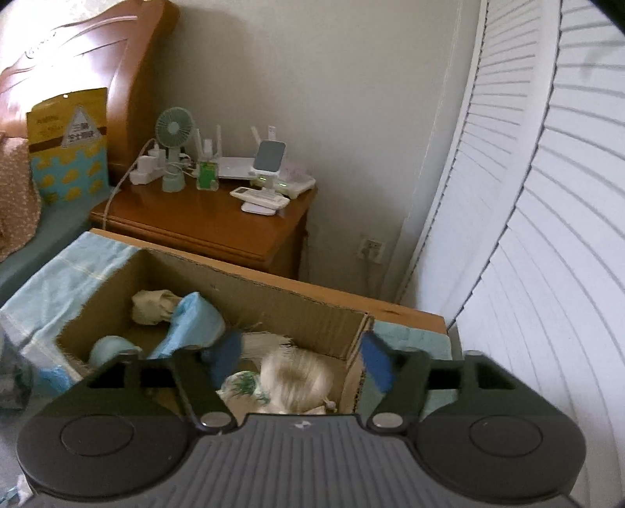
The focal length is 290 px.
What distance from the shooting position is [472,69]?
0.487 metres

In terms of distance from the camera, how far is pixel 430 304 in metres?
0.587

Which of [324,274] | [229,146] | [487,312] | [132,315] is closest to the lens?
[132,315]

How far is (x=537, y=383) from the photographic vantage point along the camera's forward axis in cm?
16.0

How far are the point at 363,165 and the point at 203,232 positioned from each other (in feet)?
1.562

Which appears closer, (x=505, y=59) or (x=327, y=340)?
(x=327, y=340)

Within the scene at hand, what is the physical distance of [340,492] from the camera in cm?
3.9

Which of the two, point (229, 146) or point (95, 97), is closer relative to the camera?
point (95, 97)

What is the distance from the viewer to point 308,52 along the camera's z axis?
0.617 meters

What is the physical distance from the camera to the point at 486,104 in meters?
0.423

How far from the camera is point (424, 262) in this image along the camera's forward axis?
0.723 metres

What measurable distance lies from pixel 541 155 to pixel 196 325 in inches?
14.53

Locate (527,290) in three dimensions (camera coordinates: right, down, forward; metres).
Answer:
(0.206, 0.019, 0.211)

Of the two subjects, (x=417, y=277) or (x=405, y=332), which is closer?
(x=405, y=332)

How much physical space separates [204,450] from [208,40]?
955mm

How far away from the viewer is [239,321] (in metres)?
0.270

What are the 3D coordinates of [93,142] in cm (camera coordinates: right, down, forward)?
(-57.7, -34.9, 58.7)

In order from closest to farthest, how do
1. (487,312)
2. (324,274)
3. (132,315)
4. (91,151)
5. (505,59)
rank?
(132,315), (487,312), (505,59), (91,151), (324,274)

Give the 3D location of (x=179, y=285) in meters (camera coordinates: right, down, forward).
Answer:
(-0.122, 0.014, 0.267)

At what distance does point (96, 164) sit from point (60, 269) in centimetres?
49.0

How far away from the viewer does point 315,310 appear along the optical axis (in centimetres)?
24.2

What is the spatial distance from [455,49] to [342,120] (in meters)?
0.378

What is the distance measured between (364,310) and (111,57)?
994 mm
